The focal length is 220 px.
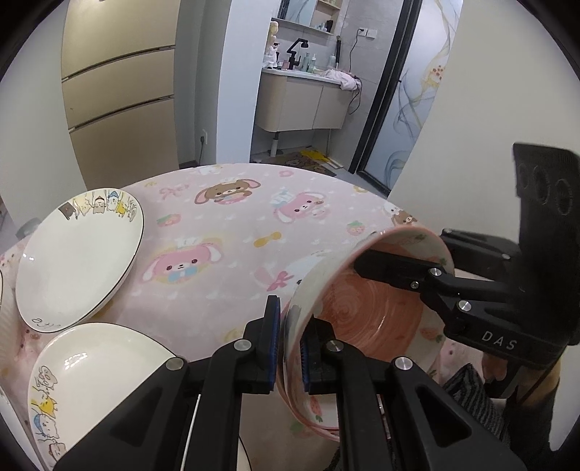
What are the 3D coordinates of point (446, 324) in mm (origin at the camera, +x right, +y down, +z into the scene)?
(76, 39, 83)

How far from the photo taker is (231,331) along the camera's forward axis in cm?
17.3

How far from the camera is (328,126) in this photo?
157.5cm

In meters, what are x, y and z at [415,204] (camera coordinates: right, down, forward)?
(0.271, -0.087, 0.418)

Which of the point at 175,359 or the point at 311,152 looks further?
the point at 311,152

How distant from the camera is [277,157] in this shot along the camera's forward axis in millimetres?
1911

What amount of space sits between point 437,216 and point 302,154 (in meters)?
1.871

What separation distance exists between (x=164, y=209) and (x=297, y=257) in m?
0.182

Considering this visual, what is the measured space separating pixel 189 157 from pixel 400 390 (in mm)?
1857

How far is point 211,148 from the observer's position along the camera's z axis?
4.037 feet

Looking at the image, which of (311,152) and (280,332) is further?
(311,152)

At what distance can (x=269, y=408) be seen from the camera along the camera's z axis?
134mm

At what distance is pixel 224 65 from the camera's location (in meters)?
0.810

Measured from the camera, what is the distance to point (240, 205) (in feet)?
0.930

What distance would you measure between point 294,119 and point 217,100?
0.566 meters

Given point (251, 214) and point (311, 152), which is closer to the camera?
point (251, 214)

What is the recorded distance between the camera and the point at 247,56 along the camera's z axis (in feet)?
2.722
